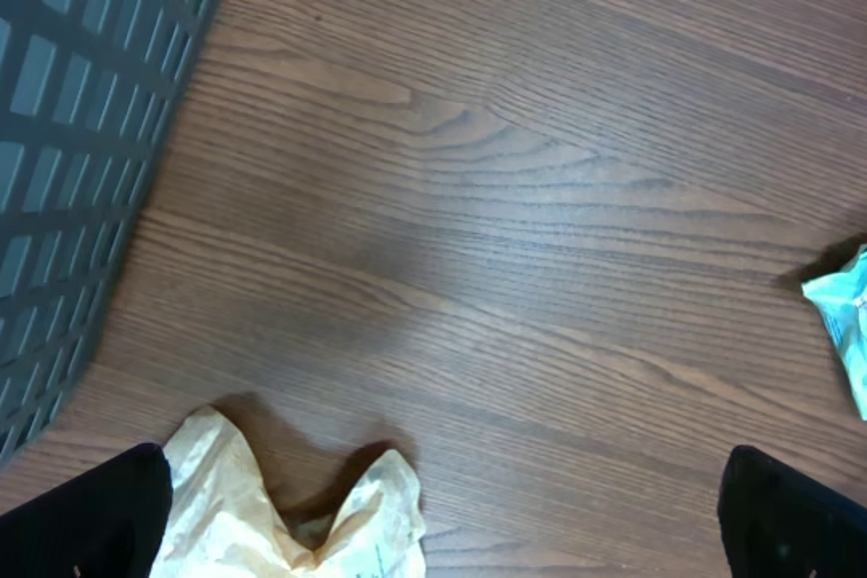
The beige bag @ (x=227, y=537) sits 275 mm from the gripper's fingertips.
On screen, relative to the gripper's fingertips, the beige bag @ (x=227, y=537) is lower.
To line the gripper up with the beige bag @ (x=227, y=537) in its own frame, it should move 127 mm left and 197 mm down.
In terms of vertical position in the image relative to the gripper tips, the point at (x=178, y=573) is further down.
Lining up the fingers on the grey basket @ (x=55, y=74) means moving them 136 mm left and 60 mm up.
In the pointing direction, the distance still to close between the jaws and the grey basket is 128 mm.
